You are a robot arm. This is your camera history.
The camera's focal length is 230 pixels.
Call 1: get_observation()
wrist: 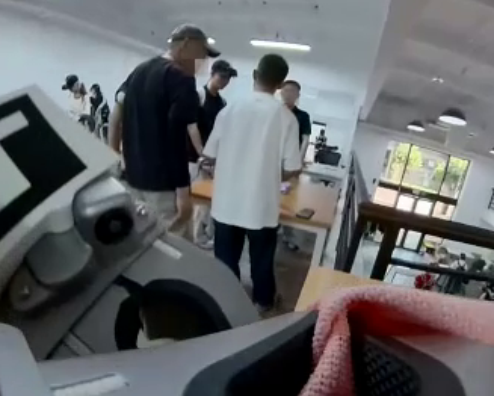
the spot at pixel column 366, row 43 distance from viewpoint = 3.7 m.
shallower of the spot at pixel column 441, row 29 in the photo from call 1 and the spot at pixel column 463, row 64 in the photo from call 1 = The spot at pixel column 441, row 29 in the photo from call 1.
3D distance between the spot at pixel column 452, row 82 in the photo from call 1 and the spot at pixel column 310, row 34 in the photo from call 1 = 3.4 m.
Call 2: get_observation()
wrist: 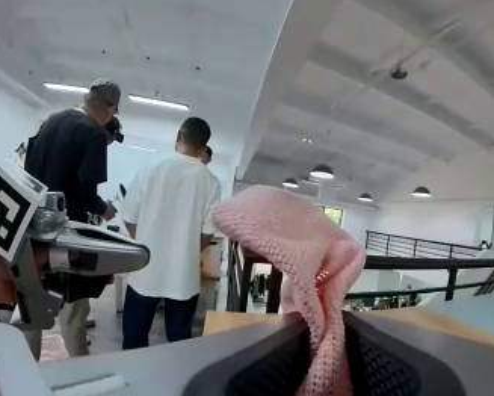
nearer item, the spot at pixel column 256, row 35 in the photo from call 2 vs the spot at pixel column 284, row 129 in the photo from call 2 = The spot at pixel column 256, row 35 in the photo from call 2.
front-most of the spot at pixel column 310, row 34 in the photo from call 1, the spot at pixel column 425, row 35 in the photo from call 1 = The spot at pixel column 425, row 35 in the photo from call 1.
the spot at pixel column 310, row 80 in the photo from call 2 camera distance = 3.8 m.
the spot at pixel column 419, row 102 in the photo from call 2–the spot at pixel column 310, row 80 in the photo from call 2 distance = 2.2 m.
